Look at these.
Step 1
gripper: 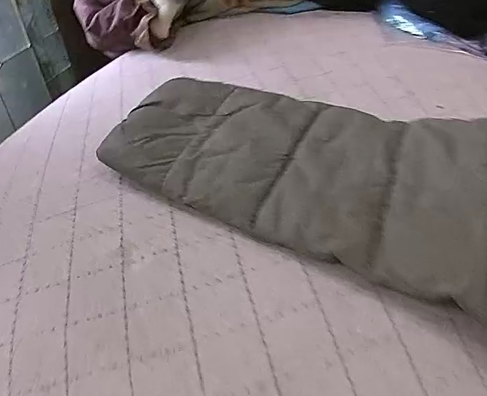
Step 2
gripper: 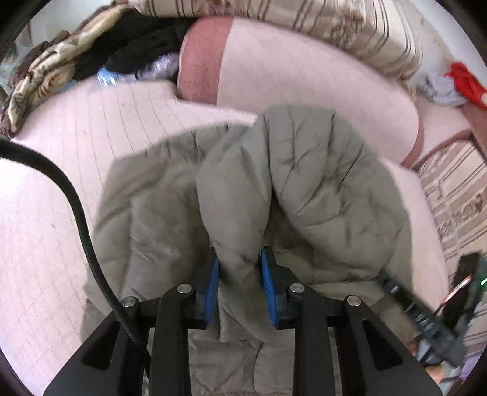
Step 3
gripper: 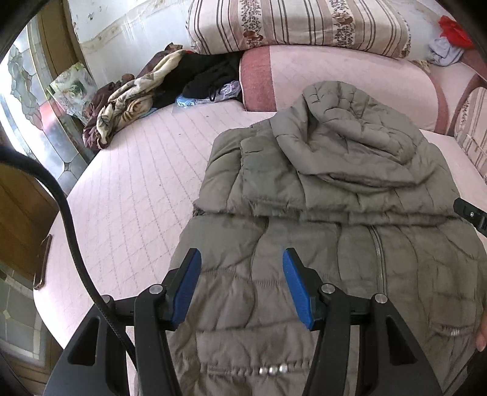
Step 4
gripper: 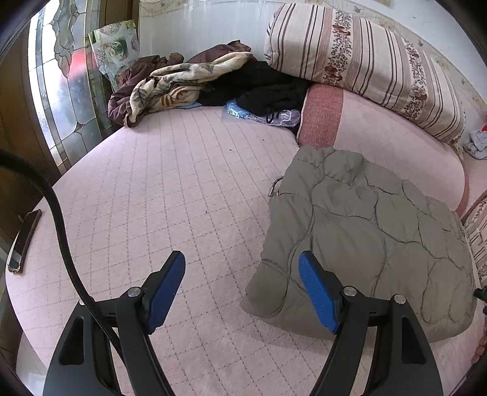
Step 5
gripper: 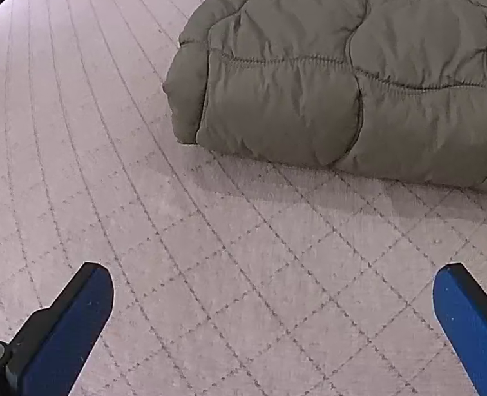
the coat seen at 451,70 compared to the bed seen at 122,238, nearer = the coat
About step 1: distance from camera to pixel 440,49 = 462 mm
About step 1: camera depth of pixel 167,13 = 458 mm
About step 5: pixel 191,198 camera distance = 286 mm
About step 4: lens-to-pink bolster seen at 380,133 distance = 407 mm
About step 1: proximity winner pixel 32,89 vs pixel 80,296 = pixel 80,296
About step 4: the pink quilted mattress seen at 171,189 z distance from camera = 322 mm
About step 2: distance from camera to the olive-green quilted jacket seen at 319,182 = 143 mm
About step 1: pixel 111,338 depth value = 205 mm
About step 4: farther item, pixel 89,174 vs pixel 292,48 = pixel 292,48
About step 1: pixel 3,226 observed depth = 284 mm
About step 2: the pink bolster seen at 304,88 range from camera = 342 mm
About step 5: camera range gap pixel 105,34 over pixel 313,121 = 200 mm
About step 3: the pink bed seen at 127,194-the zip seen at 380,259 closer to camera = the zip
